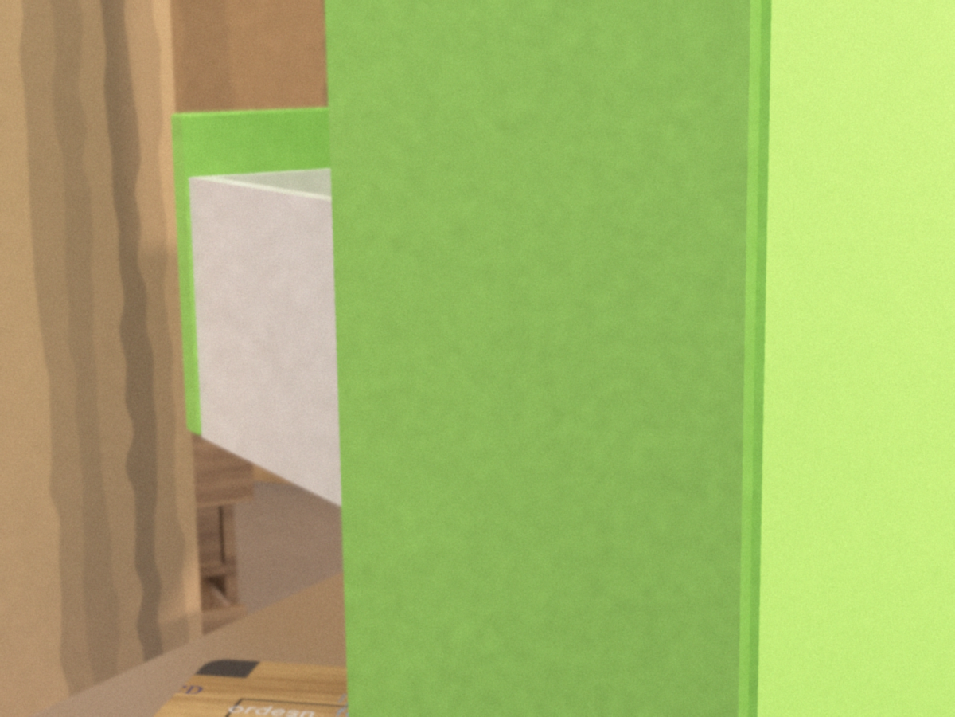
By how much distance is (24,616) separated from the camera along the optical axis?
1.046 metres

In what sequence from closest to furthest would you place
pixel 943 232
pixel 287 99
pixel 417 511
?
pixel 943 232 → pixel 417 511 → pixel 287 99

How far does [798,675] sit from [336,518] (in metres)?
3.460

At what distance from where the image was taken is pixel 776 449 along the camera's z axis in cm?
39.7

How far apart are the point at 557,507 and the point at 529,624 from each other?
0.140 feet

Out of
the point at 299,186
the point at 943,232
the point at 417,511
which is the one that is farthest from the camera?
the point at 299,186

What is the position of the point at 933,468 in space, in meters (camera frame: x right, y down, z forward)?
(0.121, 0.029, 0.430)

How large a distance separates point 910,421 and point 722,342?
0.061m

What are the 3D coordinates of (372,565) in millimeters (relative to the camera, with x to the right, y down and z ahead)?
(-37, 73, 570)

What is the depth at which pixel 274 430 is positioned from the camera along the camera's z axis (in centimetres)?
65.6

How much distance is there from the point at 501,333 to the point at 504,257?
0.023 metres

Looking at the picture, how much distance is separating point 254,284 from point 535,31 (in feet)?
0.790

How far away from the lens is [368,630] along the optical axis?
1.902 feet

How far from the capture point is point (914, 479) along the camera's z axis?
16.78 inches

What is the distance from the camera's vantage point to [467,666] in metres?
0.523

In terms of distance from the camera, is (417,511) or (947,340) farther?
(417,511)

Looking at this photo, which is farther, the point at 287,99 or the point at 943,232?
the point at 287,99

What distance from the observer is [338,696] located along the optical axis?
0.832 metres

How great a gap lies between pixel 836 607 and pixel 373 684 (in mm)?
215

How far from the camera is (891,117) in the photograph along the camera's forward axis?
401 millimetres

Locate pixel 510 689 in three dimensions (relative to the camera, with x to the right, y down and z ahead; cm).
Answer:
(1.0, 10.2, 50.2)

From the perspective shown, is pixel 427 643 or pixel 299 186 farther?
pixel 299 186

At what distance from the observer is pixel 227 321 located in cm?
68.4
